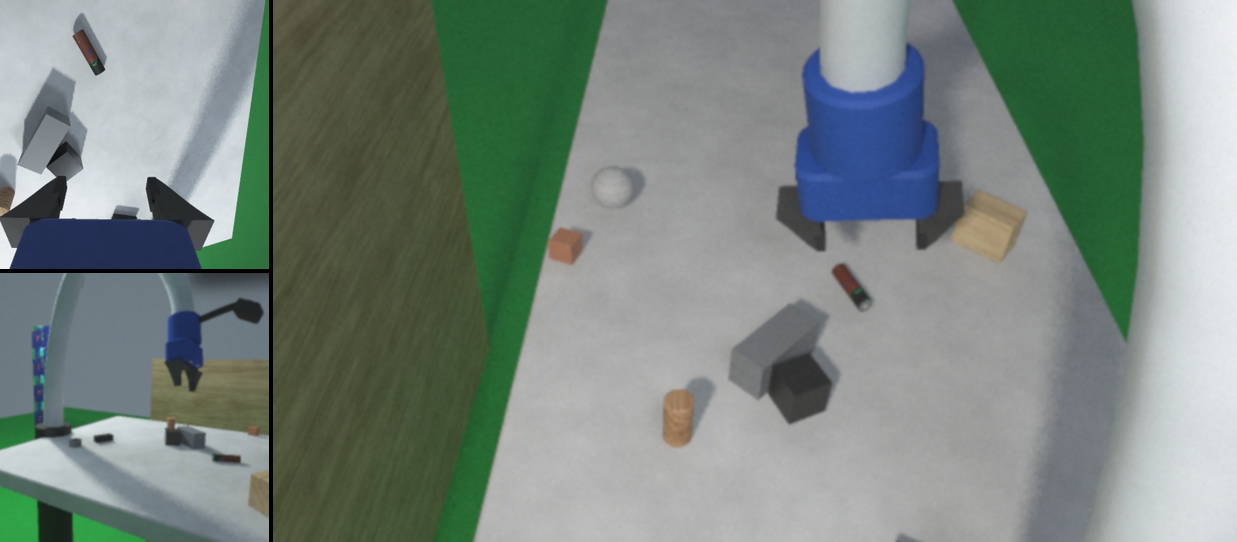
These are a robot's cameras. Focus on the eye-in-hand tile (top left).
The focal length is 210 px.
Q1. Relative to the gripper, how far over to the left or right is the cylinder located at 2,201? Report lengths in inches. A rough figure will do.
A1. left 5in

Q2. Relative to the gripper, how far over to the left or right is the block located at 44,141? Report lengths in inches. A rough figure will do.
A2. left 3in

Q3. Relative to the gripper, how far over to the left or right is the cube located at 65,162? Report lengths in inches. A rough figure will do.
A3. left 2in

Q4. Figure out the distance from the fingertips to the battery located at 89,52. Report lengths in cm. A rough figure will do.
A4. 15cm

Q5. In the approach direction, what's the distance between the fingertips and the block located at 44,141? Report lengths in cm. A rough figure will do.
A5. 8cm

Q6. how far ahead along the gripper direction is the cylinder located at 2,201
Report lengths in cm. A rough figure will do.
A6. 5cm

